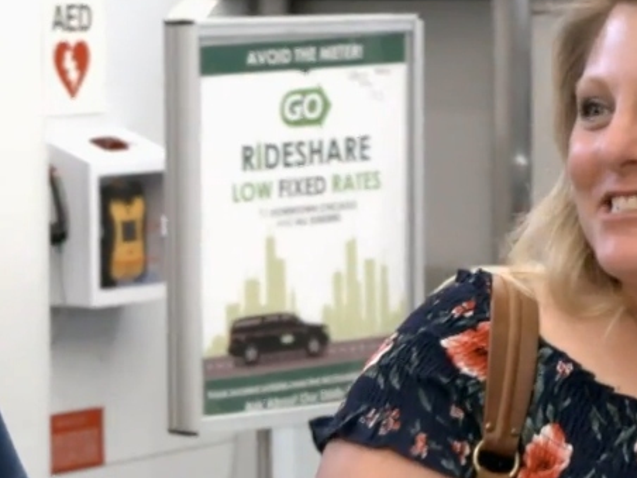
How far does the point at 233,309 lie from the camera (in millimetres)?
4934

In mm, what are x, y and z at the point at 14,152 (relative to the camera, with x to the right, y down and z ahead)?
(-729, -208, 5882)

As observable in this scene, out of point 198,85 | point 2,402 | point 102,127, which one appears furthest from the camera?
point 102,127

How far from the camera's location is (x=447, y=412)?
2.42 metres

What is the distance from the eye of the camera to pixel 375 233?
17.7ft

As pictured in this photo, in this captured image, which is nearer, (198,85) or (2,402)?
(198,85)

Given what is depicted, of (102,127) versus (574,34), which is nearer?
(574,34)

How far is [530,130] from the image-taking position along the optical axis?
652 cm

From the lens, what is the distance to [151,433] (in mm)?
7474

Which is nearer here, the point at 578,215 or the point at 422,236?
the point at 578,215

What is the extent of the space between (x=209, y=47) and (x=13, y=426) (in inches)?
58.4

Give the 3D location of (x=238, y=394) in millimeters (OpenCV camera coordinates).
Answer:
(-159, 310, 4907)

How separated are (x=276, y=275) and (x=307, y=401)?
266 mm

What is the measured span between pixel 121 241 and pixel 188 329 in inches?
87.5

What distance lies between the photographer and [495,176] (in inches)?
256

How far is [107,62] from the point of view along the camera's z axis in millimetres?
7217

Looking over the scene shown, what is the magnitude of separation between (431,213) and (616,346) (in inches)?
166

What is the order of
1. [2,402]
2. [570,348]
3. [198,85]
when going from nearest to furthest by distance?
[570,348] < [198,85] < [2,402]

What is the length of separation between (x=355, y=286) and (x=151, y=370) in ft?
7.39

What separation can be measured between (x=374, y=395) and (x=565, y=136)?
42 centimetres

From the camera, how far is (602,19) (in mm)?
2650

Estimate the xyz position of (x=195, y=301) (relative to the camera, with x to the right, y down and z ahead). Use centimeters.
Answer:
(-24, 12, 478)

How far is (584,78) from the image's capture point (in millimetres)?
2625
